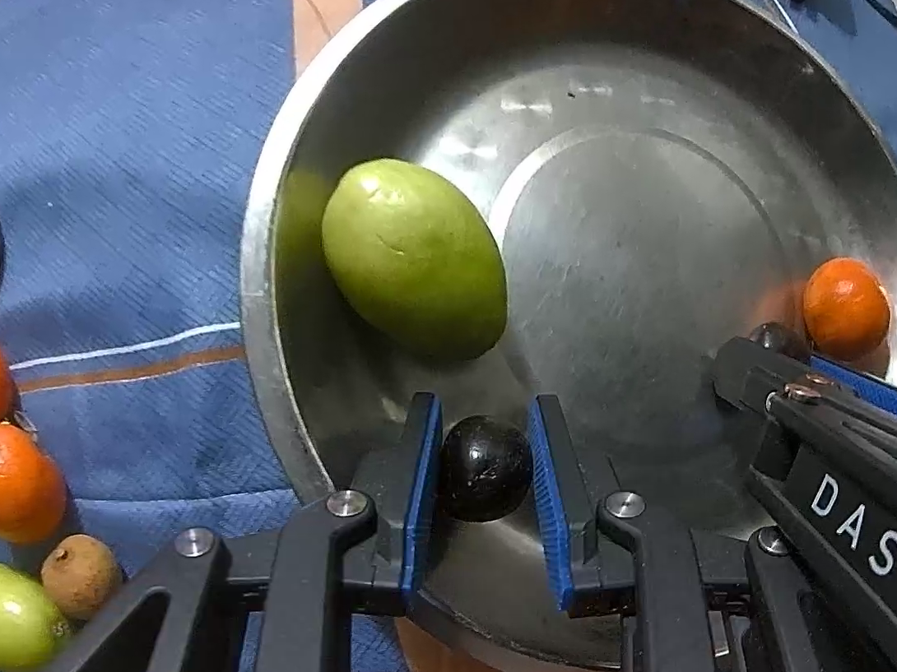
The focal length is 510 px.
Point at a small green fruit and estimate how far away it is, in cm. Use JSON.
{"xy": [412, 254], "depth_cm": 10.5}
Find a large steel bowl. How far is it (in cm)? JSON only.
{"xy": [659, 157], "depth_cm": 16.3}
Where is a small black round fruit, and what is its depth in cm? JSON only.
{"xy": [485, 465], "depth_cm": 10.2}
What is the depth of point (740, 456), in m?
0.136
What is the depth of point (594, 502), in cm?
8.0
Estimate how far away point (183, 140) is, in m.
0.136
